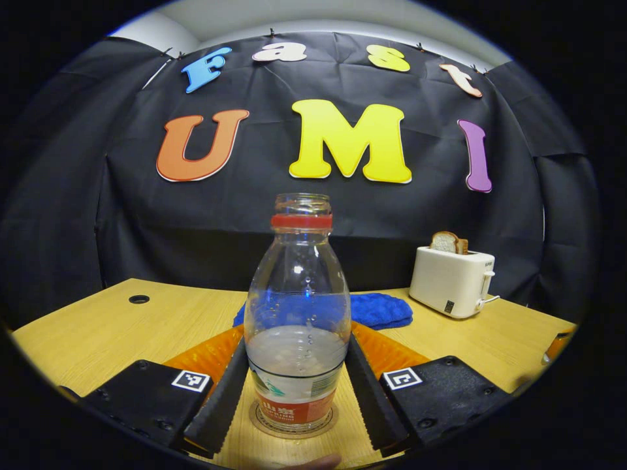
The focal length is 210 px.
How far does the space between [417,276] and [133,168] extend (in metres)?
0.91

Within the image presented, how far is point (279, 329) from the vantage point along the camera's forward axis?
8.5cm

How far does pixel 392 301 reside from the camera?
37.7cm

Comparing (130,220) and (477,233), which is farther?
(477,233)

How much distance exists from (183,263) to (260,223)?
0.838 ft

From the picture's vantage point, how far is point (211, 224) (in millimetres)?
473

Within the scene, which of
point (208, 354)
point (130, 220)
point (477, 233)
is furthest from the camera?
point (477, 233)

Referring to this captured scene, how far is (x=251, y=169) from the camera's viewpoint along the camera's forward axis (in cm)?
48.9

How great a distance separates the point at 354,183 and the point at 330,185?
0.06 meters

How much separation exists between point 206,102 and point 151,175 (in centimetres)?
34.0

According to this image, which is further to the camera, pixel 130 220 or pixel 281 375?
pixel 130 220

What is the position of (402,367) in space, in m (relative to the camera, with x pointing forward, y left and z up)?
(0.071, -0.043, -0.070)

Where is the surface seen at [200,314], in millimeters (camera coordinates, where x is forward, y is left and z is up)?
(335, 219, -178)

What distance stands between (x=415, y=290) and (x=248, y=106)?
0.77 m

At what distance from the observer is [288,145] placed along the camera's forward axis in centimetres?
50.0

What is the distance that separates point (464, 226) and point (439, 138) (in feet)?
1.06

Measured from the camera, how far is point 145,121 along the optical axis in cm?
43.9

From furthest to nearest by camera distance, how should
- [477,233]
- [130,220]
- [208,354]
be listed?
[477,233] → [130,220] → [208,354]

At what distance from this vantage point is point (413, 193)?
1.662ft

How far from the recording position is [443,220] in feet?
1.69

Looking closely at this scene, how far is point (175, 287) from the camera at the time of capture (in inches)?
17.50

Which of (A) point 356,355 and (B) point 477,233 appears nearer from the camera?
(A) point 356,355

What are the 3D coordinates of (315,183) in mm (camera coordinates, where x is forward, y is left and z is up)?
(498, -7, 144)
